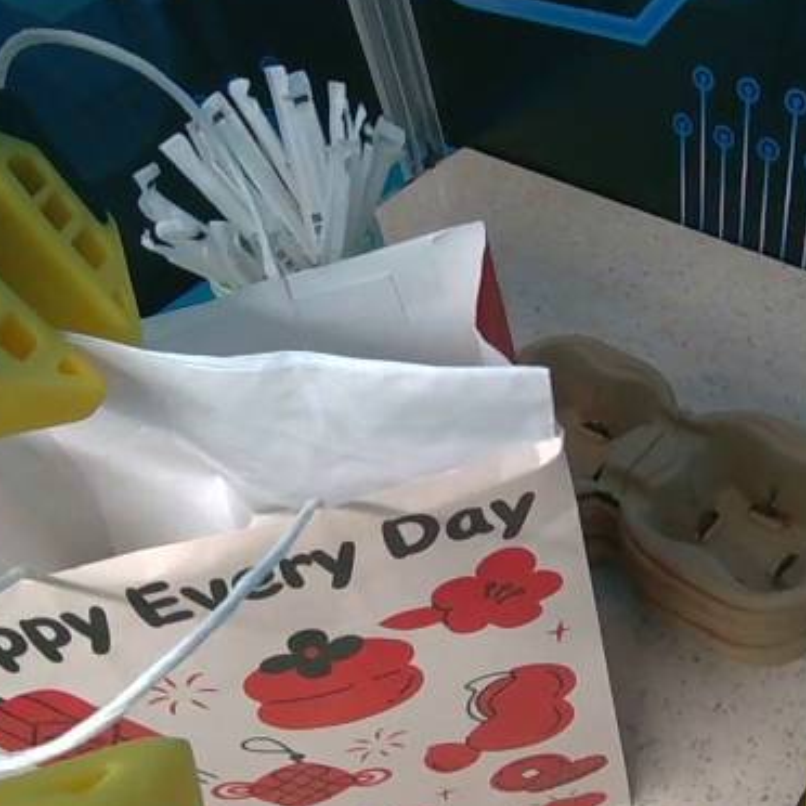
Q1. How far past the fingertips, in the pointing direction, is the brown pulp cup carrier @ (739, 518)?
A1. 12.2 in

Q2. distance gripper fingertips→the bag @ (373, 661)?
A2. 7.2 in

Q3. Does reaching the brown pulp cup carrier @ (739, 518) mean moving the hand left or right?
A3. Right

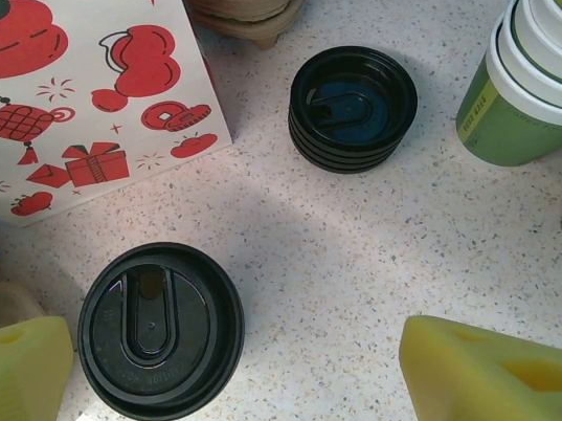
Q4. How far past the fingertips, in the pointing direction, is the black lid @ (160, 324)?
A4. 3.3 in

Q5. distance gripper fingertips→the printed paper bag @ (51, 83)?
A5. 7.8 in

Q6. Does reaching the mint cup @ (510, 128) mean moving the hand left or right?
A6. Right

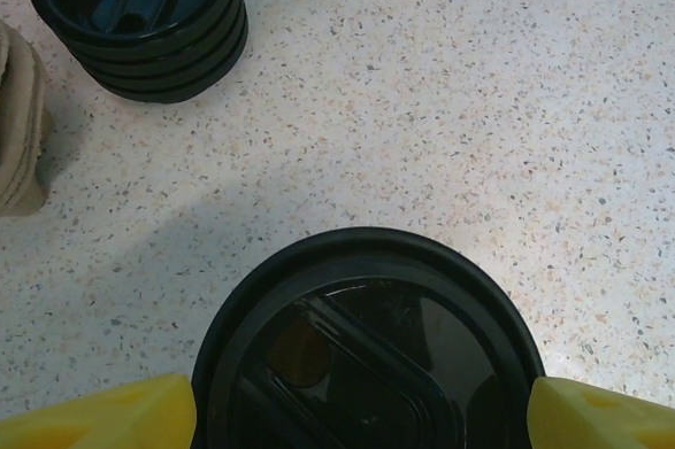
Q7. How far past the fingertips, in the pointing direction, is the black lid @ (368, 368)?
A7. 0.4 in

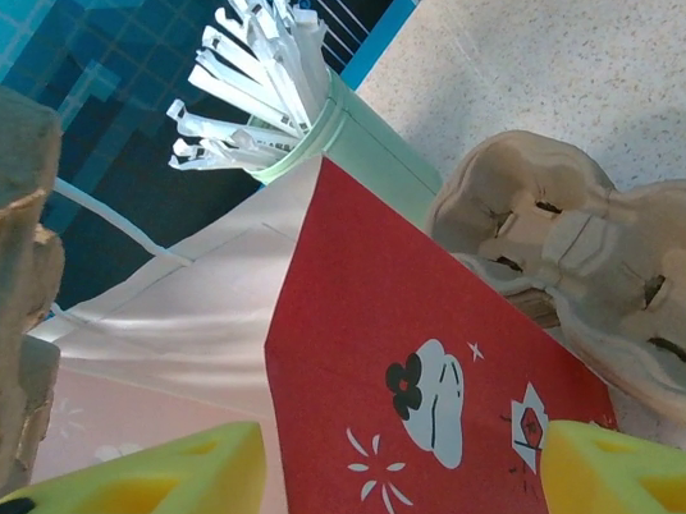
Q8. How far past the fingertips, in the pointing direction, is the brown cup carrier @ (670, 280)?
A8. 6.6 in

